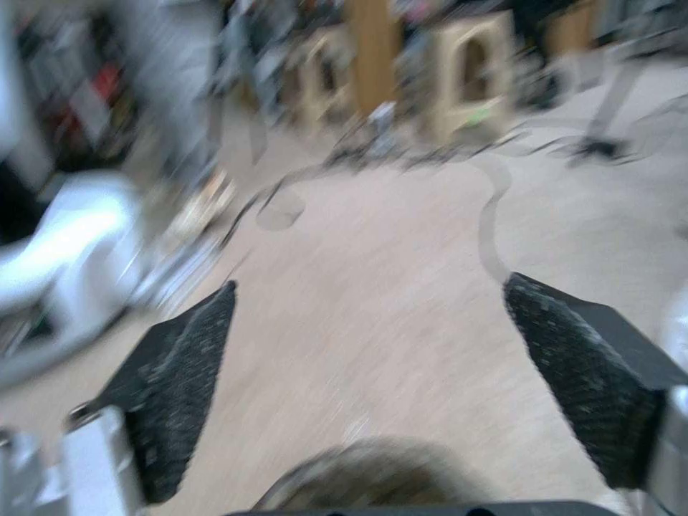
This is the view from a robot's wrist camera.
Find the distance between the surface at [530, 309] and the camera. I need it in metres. It's 0.100 m away.
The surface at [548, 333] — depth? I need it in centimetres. The surface at [548, 333] sits about 9.4 cm away.
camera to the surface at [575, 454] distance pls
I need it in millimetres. It's roughly 591 mm from the lens.
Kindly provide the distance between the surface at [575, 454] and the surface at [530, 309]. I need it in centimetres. Somewhere around 64.5 cm.
